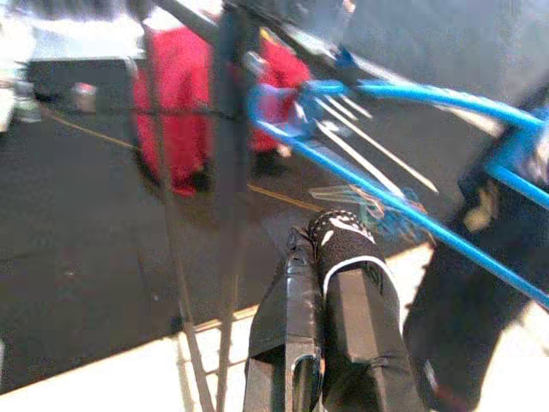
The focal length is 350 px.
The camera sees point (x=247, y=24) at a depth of 241 mm.
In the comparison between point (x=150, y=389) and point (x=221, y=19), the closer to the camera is point (x=221, y=19).
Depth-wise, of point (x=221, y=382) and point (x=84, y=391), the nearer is point (x=221, y=382).
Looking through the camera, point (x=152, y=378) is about 818 mm away.
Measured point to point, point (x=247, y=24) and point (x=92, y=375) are 877 mm apart.
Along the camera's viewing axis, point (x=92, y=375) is 806 mm out.
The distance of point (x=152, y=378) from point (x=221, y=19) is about 830 mm.
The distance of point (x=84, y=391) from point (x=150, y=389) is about 145 mm.
